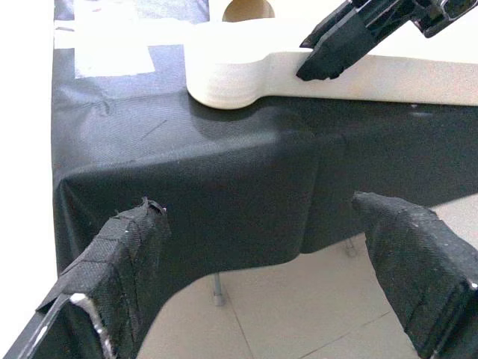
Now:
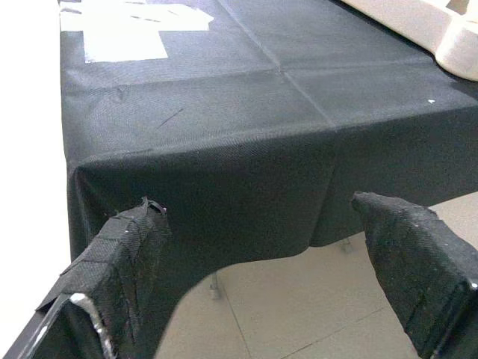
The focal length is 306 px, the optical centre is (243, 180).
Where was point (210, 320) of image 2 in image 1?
[214, 326]
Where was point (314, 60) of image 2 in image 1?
hidden
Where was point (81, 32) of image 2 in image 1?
[73, 49]
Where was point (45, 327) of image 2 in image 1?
on the gripper
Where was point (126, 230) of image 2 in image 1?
on the gripper
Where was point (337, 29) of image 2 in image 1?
hidden
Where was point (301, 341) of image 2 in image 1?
[306, 346]
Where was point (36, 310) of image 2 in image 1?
on the gripper
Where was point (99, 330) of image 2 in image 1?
on the gripper
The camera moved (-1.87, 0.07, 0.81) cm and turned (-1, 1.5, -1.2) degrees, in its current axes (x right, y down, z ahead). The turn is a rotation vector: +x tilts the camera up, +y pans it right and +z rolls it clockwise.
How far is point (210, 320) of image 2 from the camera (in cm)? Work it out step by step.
Same point in image 1: (214, 326)
Lens distortion: small
Corrected for the turn = (214, 326) rotated by (1, -1.5, 1.2) degrees = (203, 319)
Disparity in x = 203 - 210 = -7 px, too small to triangulate
Estimated depth ~ 78.2 cm
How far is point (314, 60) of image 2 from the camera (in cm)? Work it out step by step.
Same point in image 1: hidden, so can't triangulate
Estimated depth ~ 28.7 cm
